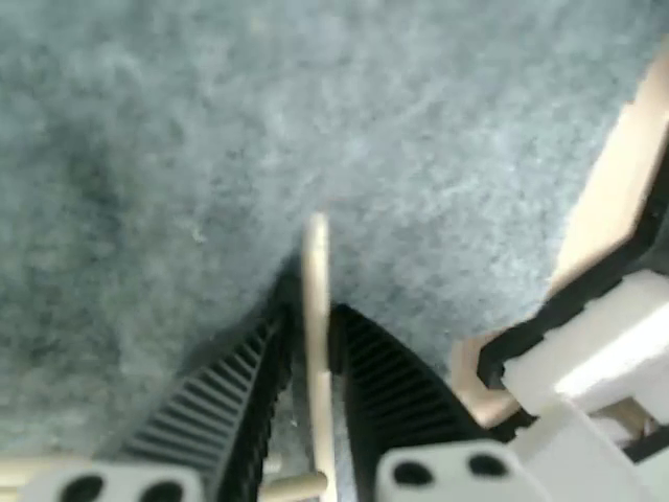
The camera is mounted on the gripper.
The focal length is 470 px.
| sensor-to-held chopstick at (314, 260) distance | 11.6 centimetres |
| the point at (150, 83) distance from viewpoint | 8.8 centimetres |
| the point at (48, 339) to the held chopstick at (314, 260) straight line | 6.3 centimetres |
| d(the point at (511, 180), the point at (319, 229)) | 5.0 centimetres |
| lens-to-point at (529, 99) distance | 10.8 centimetres |
